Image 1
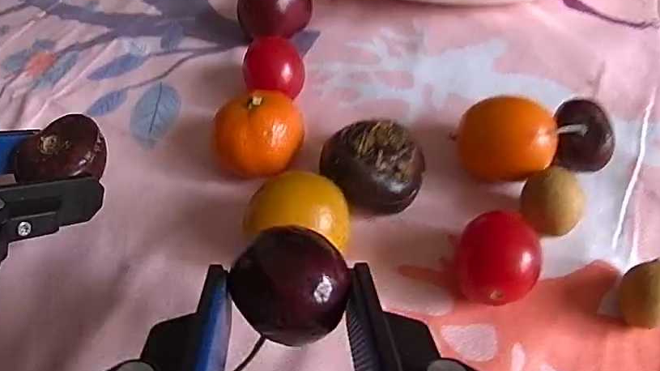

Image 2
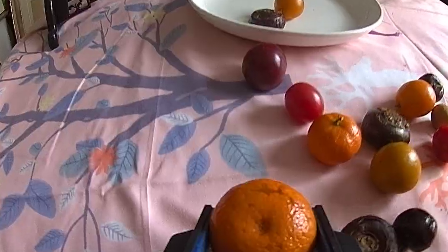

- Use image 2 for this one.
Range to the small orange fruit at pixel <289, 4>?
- Roughly 283 mm from the viewpoint.
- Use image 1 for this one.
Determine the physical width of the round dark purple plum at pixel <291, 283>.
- 28 mm
